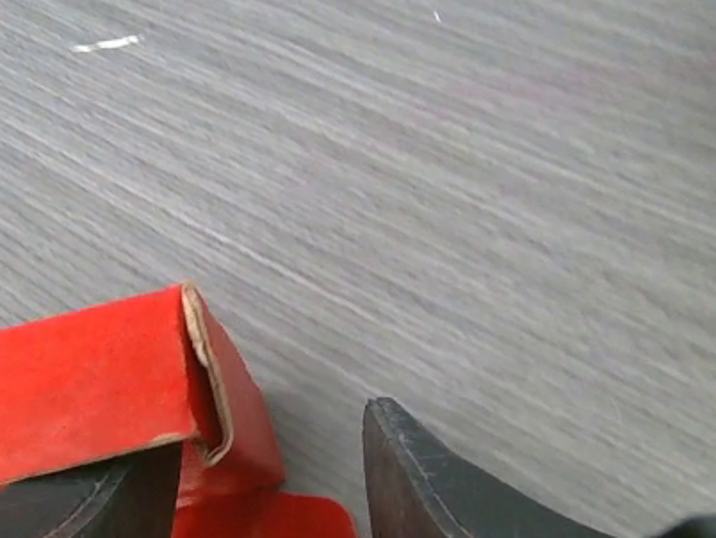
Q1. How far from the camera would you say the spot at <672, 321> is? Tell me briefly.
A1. 18.1 cm.

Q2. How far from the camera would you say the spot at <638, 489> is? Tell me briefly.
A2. 16.1 cm.

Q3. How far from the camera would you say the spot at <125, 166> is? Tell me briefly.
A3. 21.3 cm.

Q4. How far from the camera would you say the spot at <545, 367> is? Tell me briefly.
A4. 17.6 cm.

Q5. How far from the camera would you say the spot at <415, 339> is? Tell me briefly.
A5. 18.1 cm.

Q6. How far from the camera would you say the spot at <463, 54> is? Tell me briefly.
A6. 22.8 cm.

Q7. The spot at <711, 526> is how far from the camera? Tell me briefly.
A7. I'd estimate 3.6 cm.

